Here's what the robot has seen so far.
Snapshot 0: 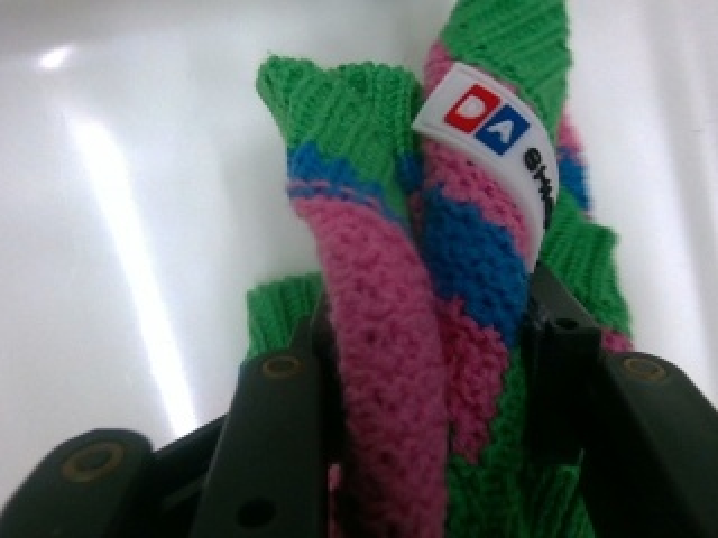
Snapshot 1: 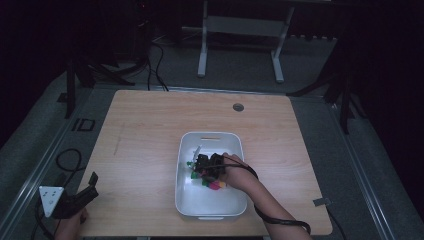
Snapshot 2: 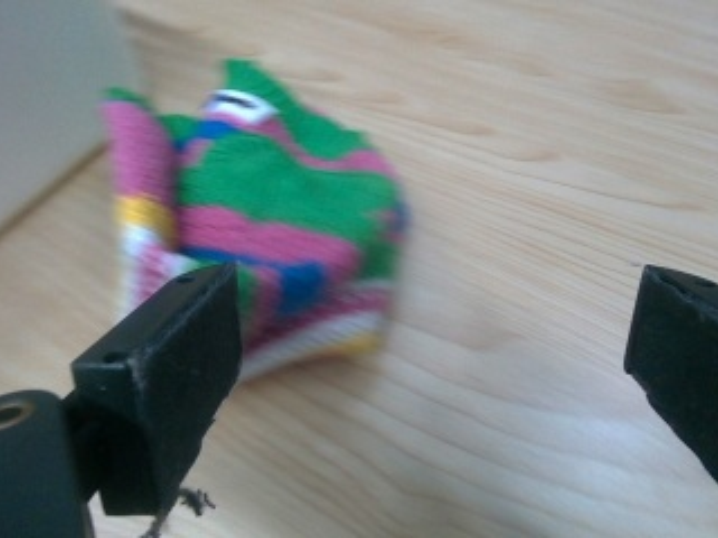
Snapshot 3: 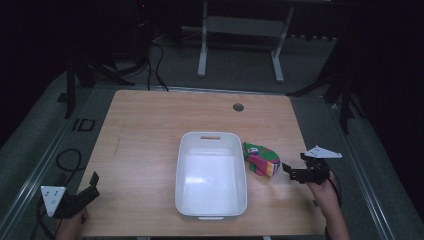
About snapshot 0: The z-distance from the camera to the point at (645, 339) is 13 cm.
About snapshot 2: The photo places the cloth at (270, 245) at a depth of 15 cm.
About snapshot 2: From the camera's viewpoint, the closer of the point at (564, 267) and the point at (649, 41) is the point at (564, 267).
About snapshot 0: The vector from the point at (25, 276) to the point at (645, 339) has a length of 16 cm.
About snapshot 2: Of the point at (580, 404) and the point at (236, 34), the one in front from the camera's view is the point at (580, 404).
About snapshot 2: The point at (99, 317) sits 19 cm from the camera.
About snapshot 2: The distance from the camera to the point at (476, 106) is 25 cm.
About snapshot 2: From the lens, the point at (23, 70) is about 18 cm away.
